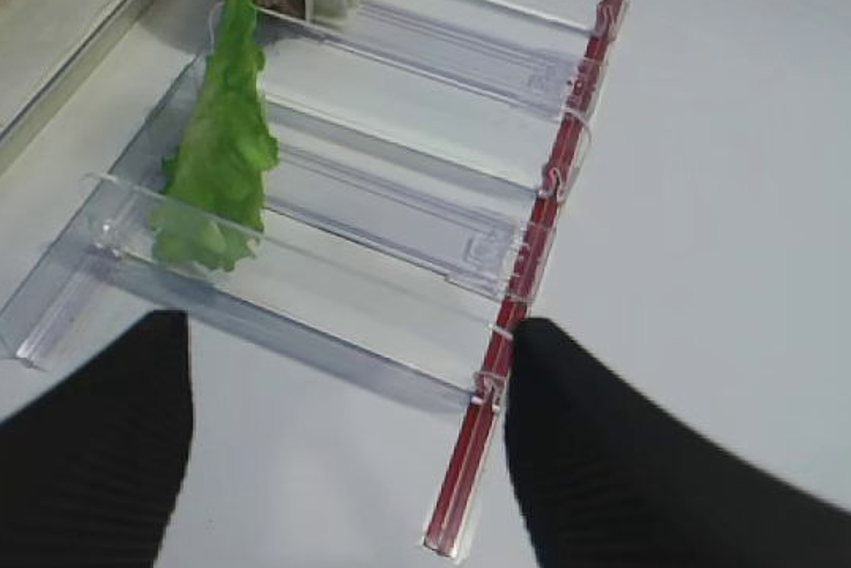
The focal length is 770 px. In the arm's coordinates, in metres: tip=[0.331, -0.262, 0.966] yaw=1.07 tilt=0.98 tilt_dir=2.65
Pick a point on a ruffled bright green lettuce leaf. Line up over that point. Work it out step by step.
Ruffled bright green lettuce leaf: pixel (226, 151)
Where the gripper would land: (359, 550)
Gap right in the picture ≈ -0.047 m
Gap up in the picture ≈ 0.119 m
Picture right, in the arm's axes = (cos(yaw), sin(yaw)) = (cos(1.07), sin(1.07)) = (0.480, 0.877)
Picture up, in the arm's axes = (-sin(yaw), cos(yaw)) = (-0.877, 0.480)
Move = gap right * picture right + gap up * picture up = -0.047 * (0.480, 0.877) + 0.119 * (-0.877, 0.480) = (-0.127, 0.016) m
Target = tip + move = (0.331, -0.262) + (-0.127, 0.016) = (0.204, -0.246) m
Distance to move = sqrt((-0.127)^2 + 0.016^2) = 0.128 m
Lined up before the move (within 0.02 m)? 0.128 >= 0.02, so no
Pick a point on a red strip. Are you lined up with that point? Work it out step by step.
Red strip: pixel (448, 518)
Where the gripper would land: (359, 550)
Gap right in the picture ≈ 0.030 m
Gap up in the picture ≈ 0.011 m
Picture right, in the arm's axes = (cos(yaw), sin(yaw)) = (cos(1.07), sin(1.07)) = (0.480, 0.877)
Picture up, in the arm's axes = (-sin(yaw), cos(yaw)) = (-0.877, 0.480)
Move = gap right * picture right + gap up * picture up = 0.030 * (0.480, 0.877) + 0.011 * (-0.877, 0.480) = (0.005, 0.032) m
Target = tip + move = (0.331, -0.262) + (0.005, 0.032) = (0.336, -0.230) m
Distance to move = sqrt(0.005^2 + 0.032^2) = 0.032 m
Lined up (within 0.02 m)? 0.032 >= 0.02, so no
